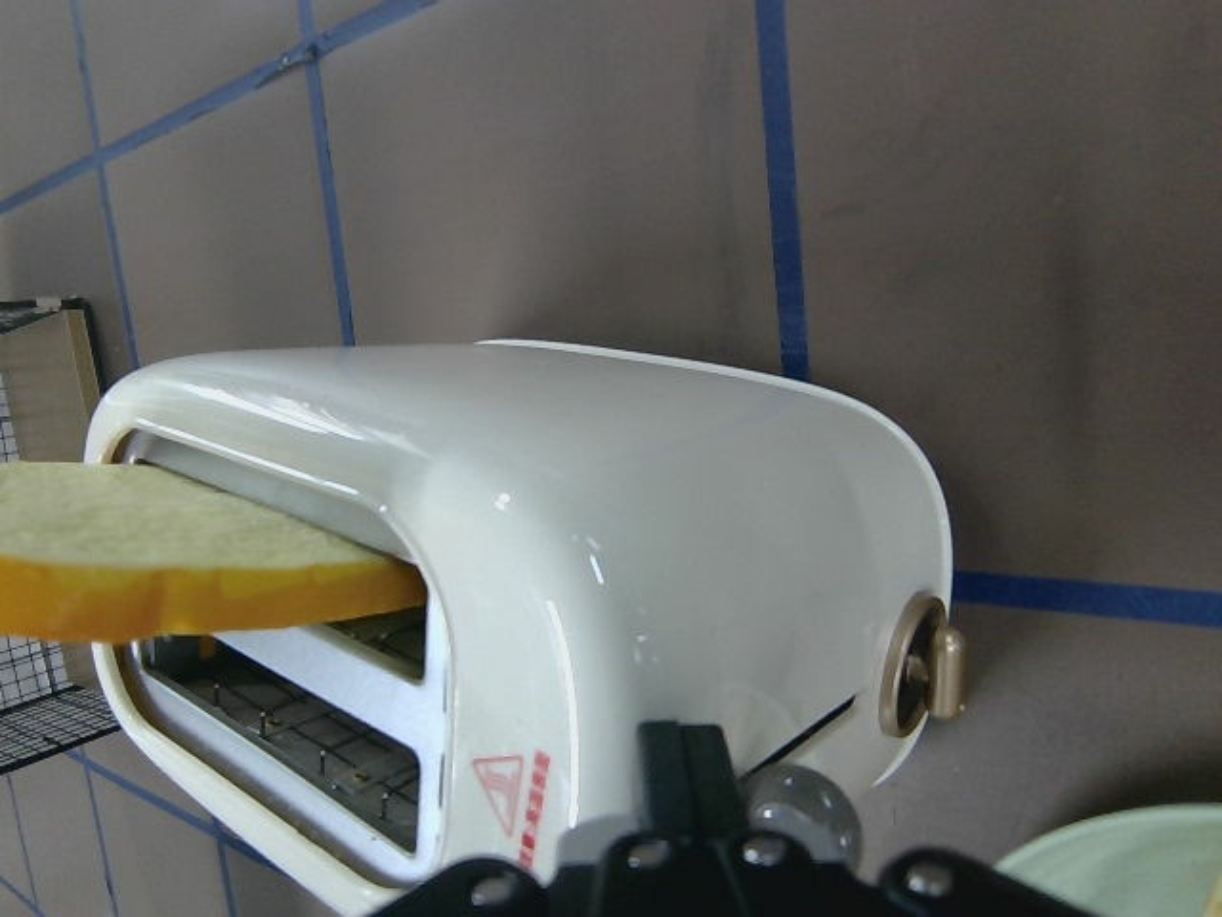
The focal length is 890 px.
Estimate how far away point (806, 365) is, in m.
0.294
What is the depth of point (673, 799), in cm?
13.0
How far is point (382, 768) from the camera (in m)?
0.230
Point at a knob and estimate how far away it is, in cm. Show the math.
Location: (802, 807)
Edge pixels: (750, 778), (862, 840)
Apparent size = sqrt((862 - 750)^2 + (840 - 778)^2) = 128 px
Real size: about 2.2 cm
Depth = focal length * real size / apparent size = 890 * 2.2 / 128 = 15.3 cm
